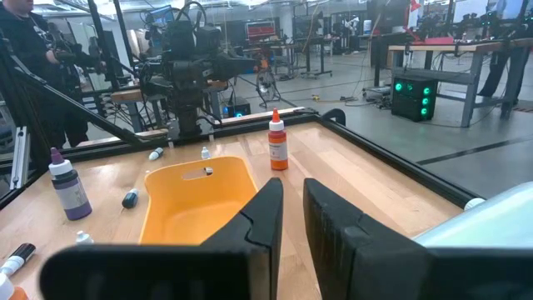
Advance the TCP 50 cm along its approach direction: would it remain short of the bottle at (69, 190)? Nope.
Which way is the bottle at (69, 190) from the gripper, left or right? left
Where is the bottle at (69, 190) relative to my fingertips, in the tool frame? Left by 31.8 cm, down by 14.9 cm, forward by 27.4 cm.
